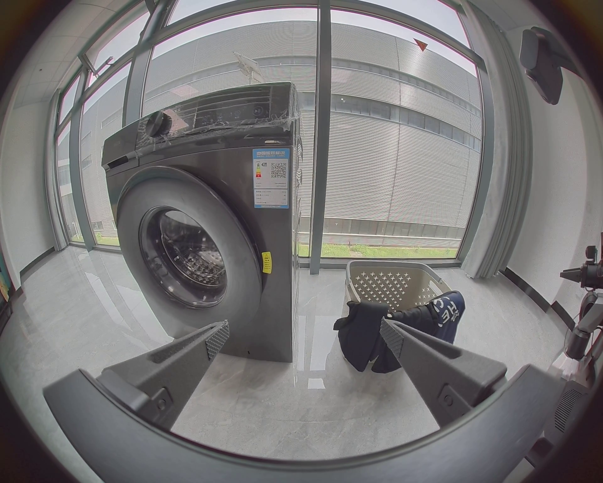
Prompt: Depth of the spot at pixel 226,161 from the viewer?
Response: That's 269 mm.

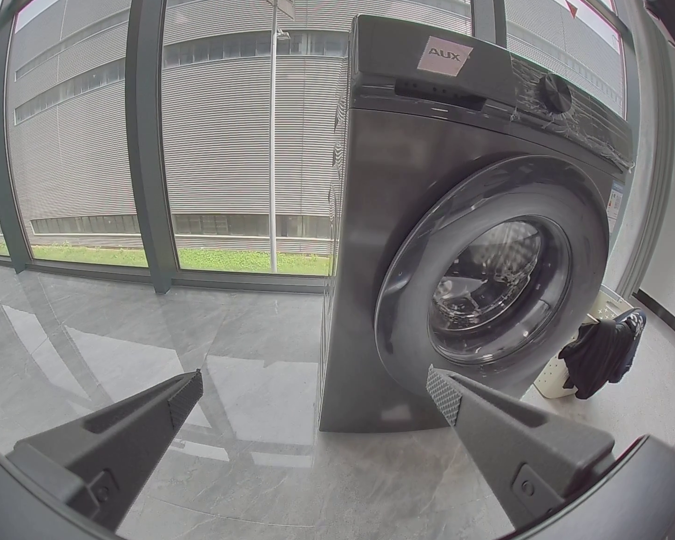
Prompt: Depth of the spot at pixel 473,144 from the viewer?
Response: That's 267 mm.

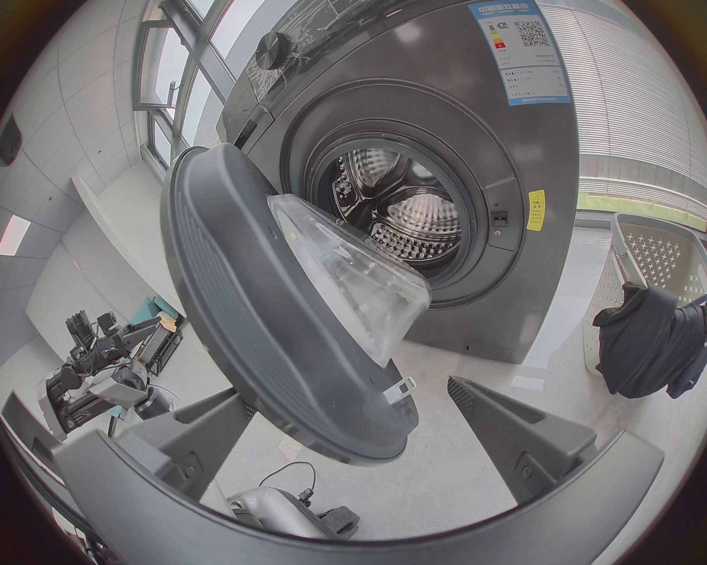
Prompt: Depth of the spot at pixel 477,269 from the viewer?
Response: That's 282 mm.

